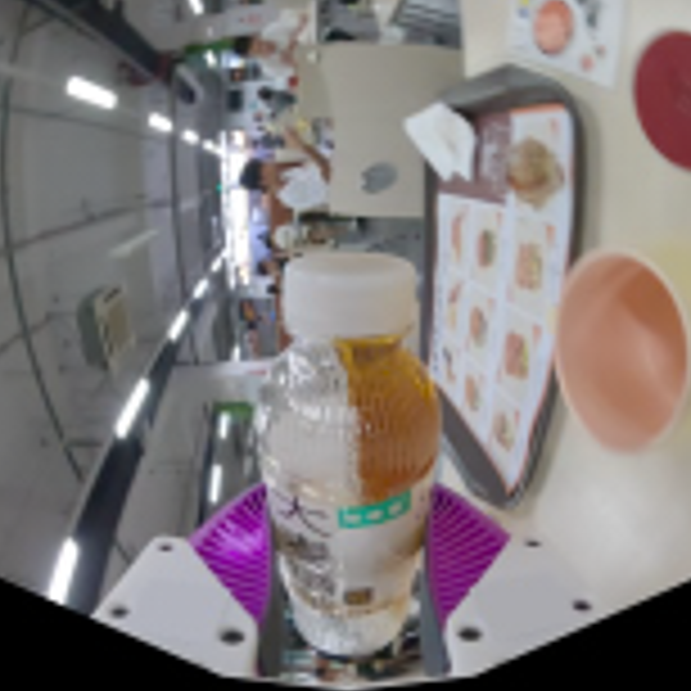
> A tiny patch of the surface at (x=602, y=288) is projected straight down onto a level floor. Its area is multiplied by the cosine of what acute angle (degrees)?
87
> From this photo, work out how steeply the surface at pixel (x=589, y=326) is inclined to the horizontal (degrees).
89
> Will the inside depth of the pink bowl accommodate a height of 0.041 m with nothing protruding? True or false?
True
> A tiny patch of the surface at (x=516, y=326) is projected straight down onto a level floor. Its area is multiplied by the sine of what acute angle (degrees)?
89
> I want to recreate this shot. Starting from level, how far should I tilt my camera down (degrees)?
9
